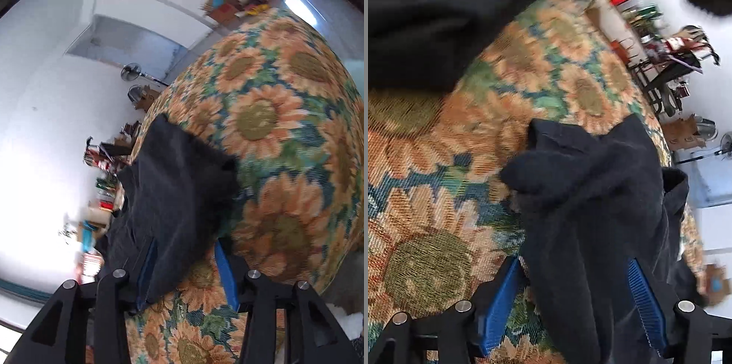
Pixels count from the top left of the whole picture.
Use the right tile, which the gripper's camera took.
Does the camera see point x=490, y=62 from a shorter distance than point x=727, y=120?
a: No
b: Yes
b
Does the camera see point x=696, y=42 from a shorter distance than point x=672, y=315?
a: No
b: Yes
a
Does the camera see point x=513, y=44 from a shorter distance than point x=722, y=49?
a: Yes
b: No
a
